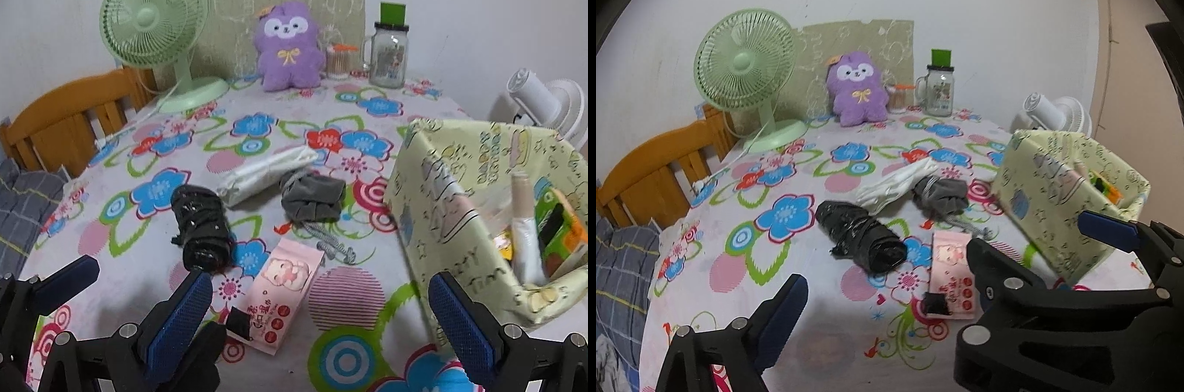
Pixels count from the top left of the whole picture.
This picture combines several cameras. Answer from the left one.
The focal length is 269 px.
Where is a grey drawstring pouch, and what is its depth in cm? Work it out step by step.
Position in the image: (315, 195)
Opposite edges: (281, 199), (345, 192)
Apparent size = √((345 − 281)² + (199 − 192)²) = 64 px
Actual size ≈ 5.6 cm
Depth = focal length × actual size / apparent size = 269 × 5.6 / 64 = 23.5 cm
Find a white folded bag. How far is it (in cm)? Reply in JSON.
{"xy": [265, 174], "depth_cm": 22.6}
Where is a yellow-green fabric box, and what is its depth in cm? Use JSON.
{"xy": [461, 204], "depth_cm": 12.4}
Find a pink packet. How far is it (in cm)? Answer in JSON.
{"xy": [280, 292], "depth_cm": 18.6}
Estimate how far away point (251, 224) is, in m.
0.247
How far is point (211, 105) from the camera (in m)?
0.479
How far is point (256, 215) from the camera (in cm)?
25.4
